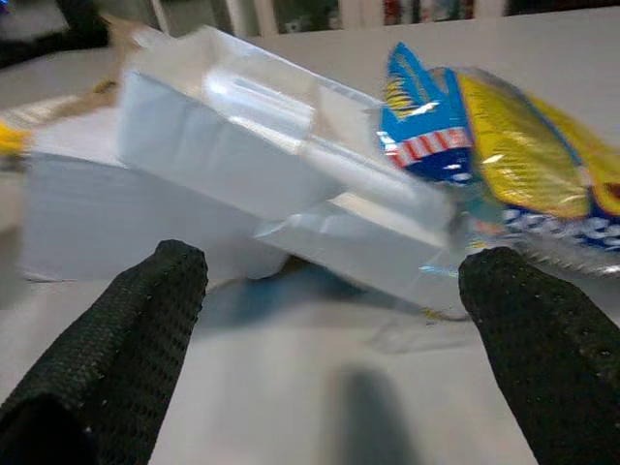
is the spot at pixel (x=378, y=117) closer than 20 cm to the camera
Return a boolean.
true
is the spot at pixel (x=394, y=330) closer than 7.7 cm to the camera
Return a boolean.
false
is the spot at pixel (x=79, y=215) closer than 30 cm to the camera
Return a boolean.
true
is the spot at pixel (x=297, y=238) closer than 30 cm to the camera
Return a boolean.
true
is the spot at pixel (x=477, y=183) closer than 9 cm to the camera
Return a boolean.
false
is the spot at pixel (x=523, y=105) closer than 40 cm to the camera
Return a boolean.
true
